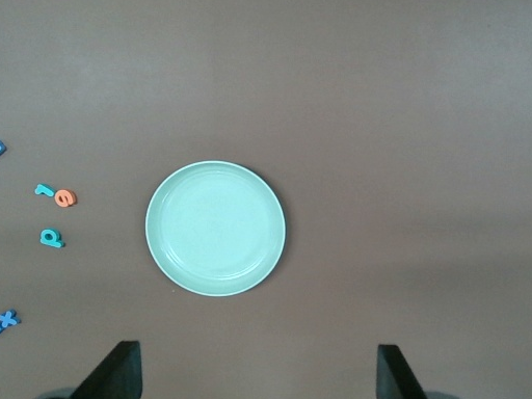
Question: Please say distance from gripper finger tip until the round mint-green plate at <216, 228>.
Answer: I'd put it at 43.9 cm.

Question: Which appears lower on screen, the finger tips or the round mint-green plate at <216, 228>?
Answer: In the photo, the finger tips appear lower than the round mint-green plate at <216, 228>.

